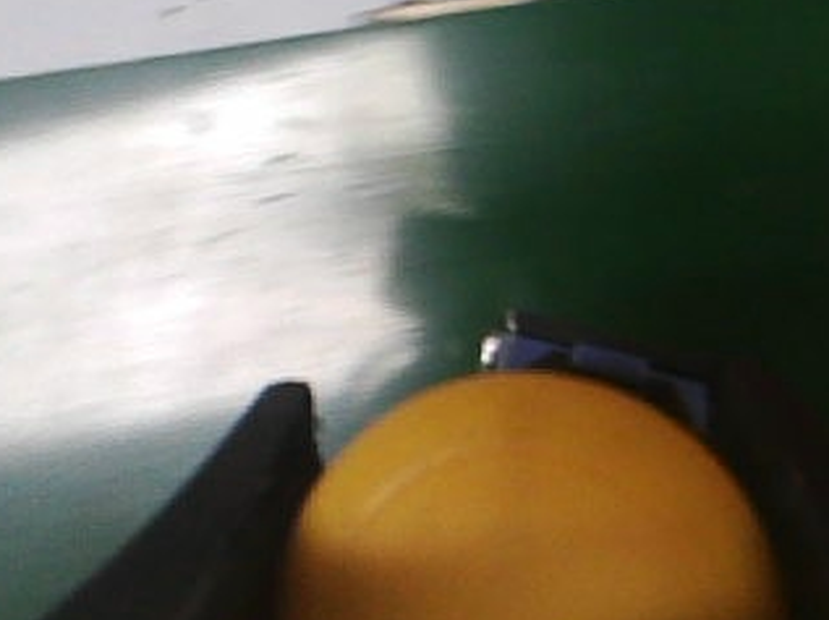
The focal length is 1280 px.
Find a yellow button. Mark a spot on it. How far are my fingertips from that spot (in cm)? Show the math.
Where the fingertips would meet: at (535, 475), depth ≈ 11.7 cm
Yellow button: at (529, 576), depth ≈ 8.7 cm
Ahead = object depth − fingertip depth = 8.7 − 11.7 = -3.0 cm
Right of the fingertips ≈ -0.1 cm
Down from the fingertips ≈ -0.1 cm
Distance = √(ahead² + right² + down²) = √((-3.0)² + (-0.1)² + (-0.1)²) = 3.0 cm
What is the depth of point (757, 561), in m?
0.090
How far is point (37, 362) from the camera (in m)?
0.214
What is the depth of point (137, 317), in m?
0.215
